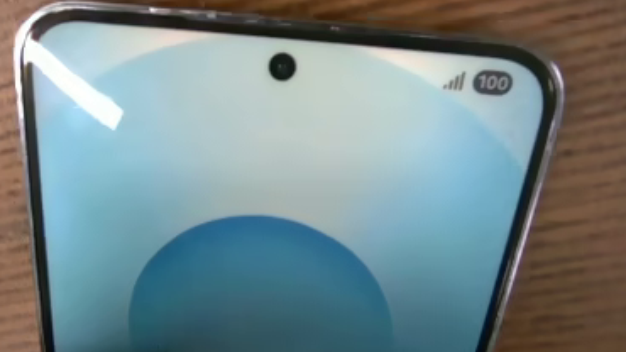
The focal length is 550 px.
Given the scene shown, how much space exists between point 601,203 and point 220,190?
2.27 inches

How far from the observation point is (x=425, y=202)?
7.8 cm

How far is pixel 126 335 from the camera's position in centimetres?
8.3

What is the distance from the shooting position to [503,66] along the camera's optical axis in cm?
7.3

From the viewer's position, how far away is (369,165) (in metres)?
0.076

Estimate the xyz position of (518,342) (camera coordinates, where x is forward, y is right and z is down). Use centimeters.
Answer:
(9.5, 3.5, 2.8)

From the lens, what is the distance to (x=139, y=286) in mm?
80

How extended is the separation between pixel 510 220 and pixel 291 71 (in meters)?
0.037

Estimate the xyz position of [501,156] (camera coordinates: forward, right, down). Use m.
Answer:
(0.076, 0.025, -0.002)

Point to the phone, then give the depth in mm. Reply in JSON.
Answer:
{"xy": [276, 251], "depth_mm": 79}

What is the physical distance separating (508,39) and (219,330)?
2.33 inches

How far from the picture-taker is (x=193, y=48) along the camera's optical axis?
7.1 cm

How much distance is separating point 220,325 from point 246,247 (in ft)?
0.046

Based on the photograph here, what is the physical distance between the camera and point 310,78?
72 millimetres

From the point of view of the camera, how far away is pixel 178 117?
0.073 metres
